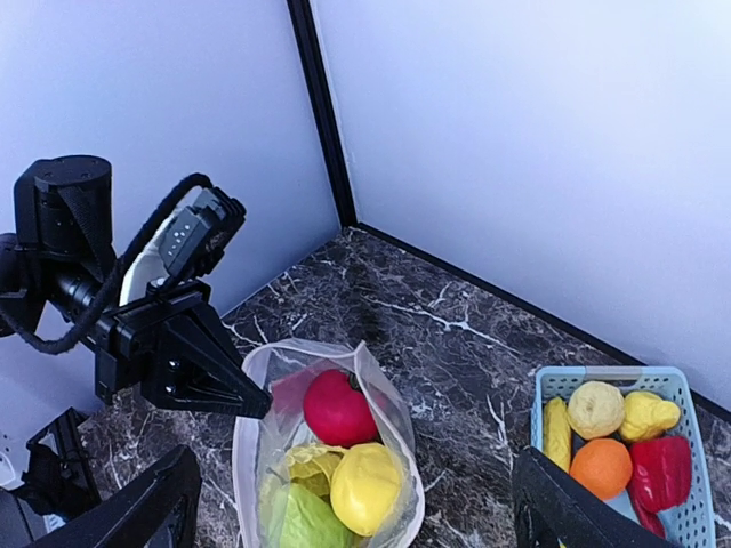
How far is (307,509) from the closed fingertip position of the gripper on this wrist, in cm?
21.6

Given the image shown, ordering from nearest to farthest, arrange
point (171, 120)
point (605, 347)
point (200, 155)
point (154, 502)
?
point (154, 502) → point (605, 347) → point (171, 120) → point (200, 155)

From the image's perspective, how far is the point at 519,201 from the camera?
53.3cm

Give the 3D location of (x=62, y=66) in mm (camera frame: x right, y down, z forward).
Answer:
(-417, -296, 394)

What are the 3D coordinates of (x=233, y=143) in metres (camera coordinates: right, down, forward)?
(-0.214, -0.232, 0.643)

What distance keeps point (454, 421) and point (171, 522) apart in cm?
46.0

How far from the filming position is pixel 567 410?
1.292ft

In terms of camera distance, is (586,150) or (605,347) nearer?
(586,150)

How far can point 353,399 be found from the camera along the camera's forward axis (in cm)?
34.0

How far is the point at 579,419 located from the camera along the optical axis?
0.368 metres

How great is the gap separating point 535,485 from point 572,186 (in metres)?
0.476

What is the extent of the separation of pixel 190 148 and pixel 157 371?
485mm

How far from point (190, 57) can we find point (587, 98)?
22.69 inches

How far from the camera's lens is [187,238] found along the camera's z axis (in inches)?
7.70

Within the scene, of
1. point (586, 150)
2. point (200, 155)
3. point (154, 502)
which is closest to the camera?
point (154, 502)

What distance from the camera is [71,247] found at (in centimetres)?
22.0

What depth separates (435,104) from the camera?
1.801ft

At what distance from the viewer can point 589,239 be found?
0.471m

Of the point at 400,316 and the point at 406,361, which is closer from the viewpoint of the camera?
the point at 406,361

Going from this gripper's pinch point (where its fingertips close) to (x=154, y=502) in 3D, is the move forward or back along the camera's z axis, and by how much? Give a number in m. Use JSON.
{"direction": "back", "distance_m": 0.025}

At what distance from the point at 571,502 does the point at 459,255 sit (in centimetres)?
65.4

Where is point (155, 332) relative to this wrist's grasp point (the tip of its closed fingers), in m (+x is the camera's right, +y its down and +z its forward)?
(-0.118, -0.018, 0.115)

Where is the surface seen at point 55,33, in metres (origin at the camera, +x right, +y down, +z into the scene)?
(-0.421, -0.339, 0.363)

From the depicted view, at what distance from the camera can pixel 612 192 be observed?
40.9 cm

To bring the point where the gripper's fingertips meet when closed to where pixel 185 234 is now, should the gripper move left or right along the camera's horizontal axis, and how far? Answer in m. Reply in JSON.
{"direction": "left", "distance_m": 0.091}

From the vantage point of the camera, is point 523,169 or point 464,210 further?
point 464,210

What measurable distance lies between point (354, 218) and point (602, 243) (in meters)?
0.547
